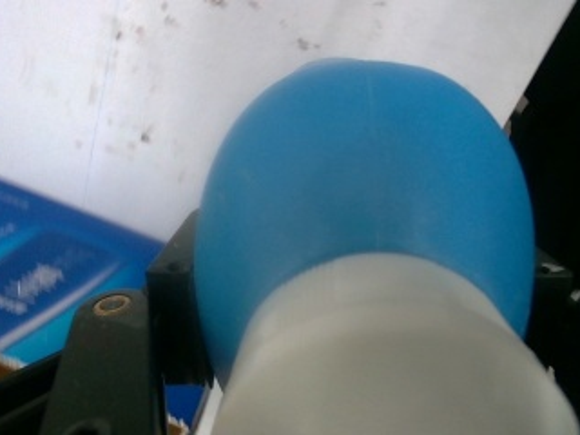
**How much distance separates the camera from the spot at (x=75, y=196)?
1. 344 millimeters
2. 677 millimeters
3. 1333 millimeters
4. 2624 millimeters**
1

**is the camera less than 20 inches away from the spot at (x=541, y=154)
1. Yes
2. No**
1

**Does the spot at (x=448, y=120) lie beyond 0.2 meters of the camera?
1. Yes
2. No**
2

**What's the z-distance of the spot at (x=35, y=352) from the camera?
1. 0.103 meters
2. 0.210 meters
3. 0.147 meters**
2

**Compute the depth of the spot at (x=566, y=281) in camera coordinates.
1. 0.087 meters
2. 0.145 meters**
1

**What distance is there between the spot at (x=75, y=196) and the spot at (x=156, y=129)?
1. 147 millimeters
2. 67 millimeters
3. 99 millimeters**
3

